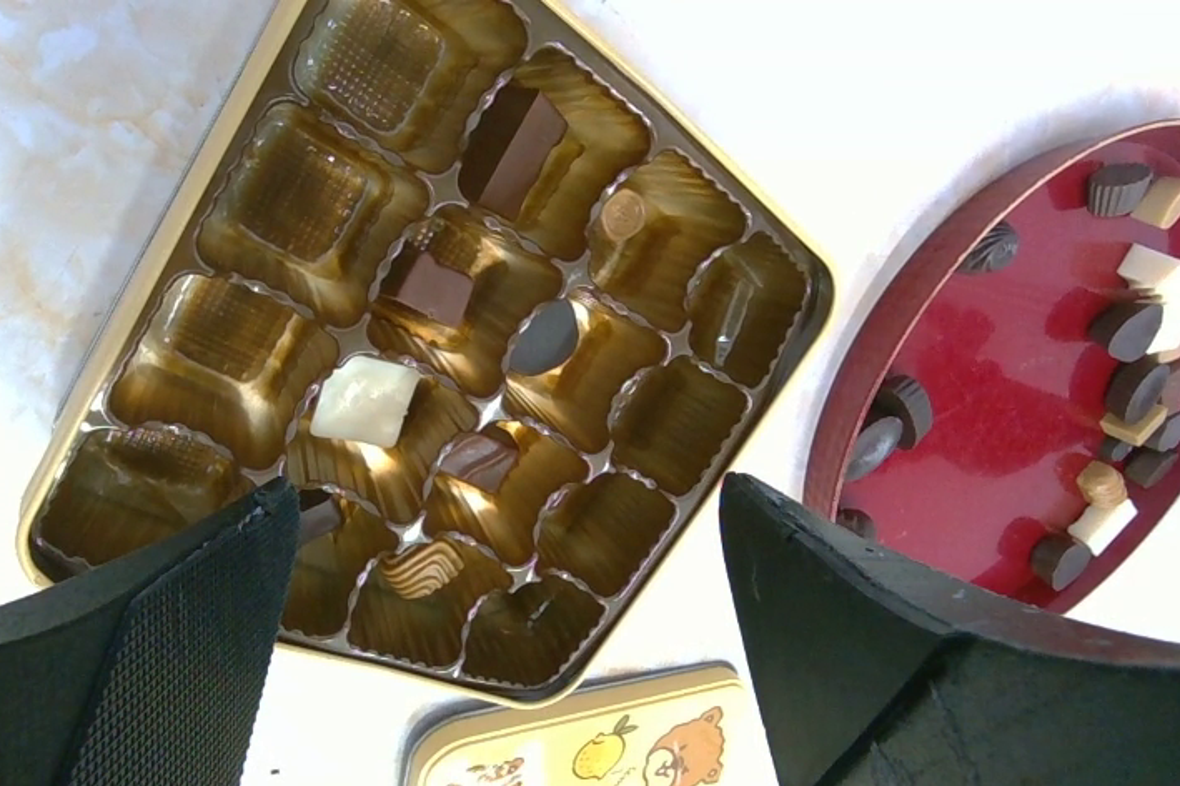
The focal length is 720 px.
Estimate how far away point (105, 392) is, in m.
0.16
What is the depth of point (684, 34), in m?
0.23
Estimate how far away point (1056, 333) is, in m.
0.37
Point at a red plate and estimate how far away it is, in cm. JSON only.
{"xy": [981, 333], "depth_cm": 34.6}
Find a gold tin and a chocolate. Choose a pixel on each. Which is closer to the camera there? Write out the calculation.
Gold tin: at (641, 237), depth ≈ 23.8 cm
Chocolate: at (1117, 187), depth ≈ 31.2 cm
Depths: 23.8 < 31.2
Closer to the camera: gold tin
